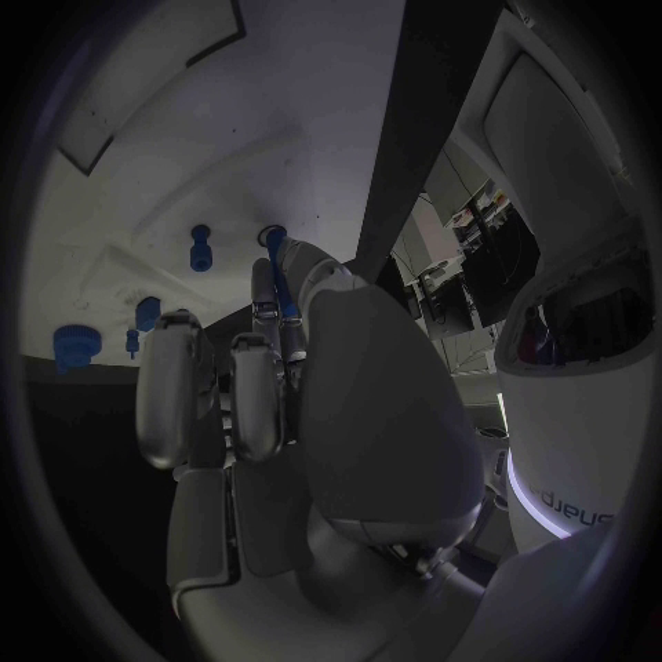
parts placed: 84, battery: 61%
Along the viewing direction, how far away is the spot at (x=337, y=139)? Answer: 8.5 centimeters.
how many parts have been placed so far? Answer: 84 parts
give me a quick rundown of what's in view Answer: A grey robot hand is reaching up to a pale surface, with its fingertips at a slim blue part. A few other blue parts sit on that surface to the left. On the right there's a light-coloured robot body with a dark glossy panel, and a cluttered room behind it.
What's the camera's distance to the short blue knob located at (x=203, y=248)? Answer: 8.8 centimeters.
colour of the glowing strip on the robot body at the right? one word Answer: White
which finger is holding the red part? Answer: No red part, the one at the fingers is blue.
